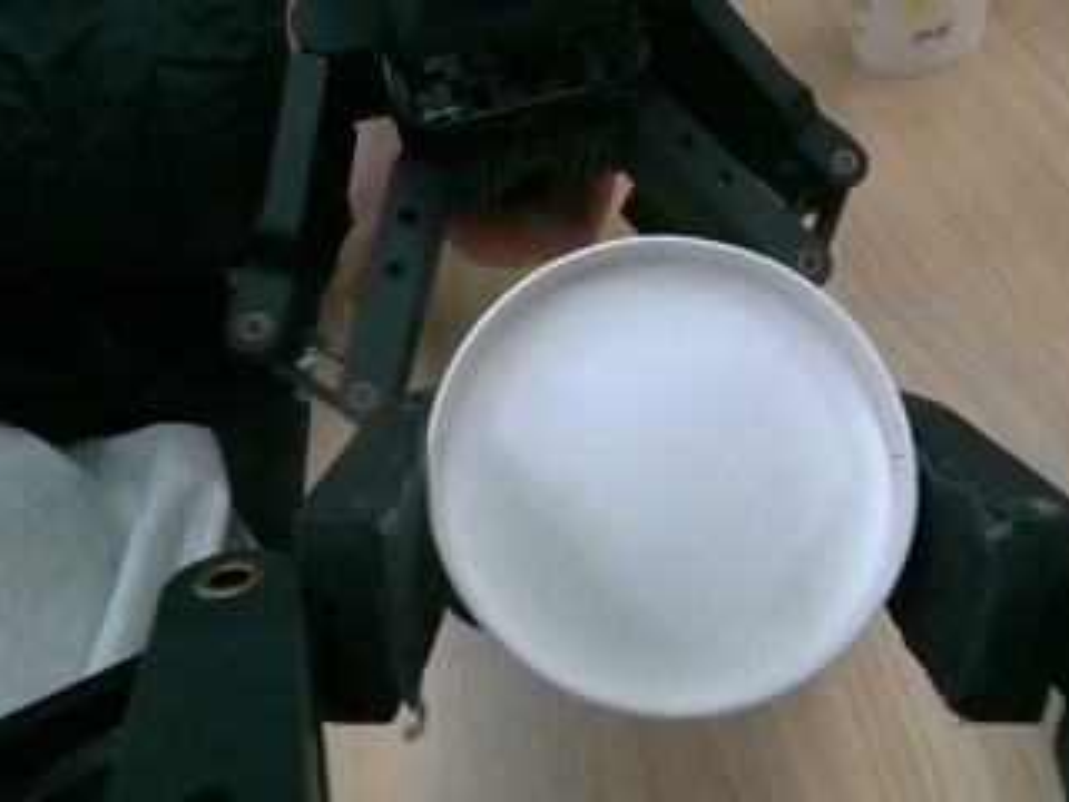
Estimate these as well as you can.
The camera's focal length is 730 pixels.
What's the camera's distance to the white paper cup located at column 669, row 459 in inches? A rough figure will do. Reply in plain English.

Estimated at 3 inches.

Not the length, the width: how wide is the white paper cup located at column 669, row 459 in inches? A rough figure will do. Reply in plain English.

I'd put it at 2 inches.

